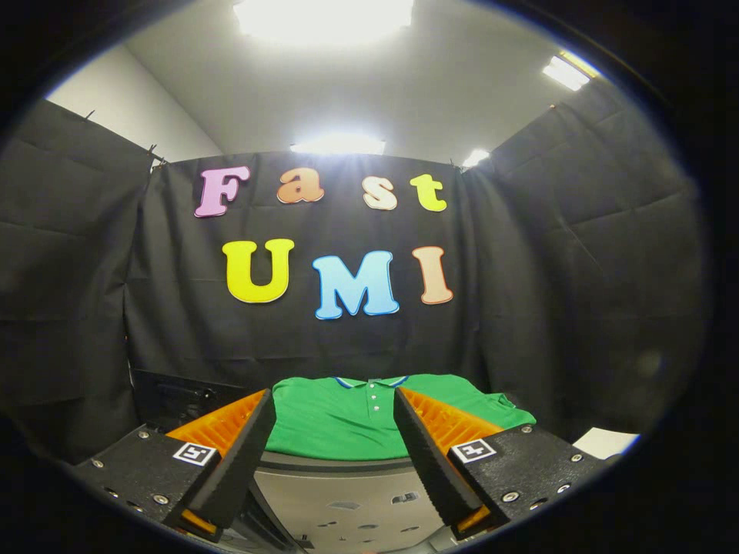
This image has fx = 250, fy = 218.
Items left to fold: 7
Find which of the spot at pixel 329,298 and the green polo shirt near 339,419 lies farther from the camera.
Probably the spot at pixel 329,298.
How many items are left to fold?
7 items
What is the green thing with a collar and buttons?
It is a polo shirt.
Of the spot at pixel 426,256 and the spot at pixel 372,131, which has the smaller depth?
The spot at pixel 426,256 is closest.
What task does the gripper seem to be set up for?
It seems to be about to handle or fold a piece of clothing.
Find the distance between the spot at pixel 185,305 and the camera.
86 cm or so.
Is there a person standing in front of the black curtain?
No, nobody is there.
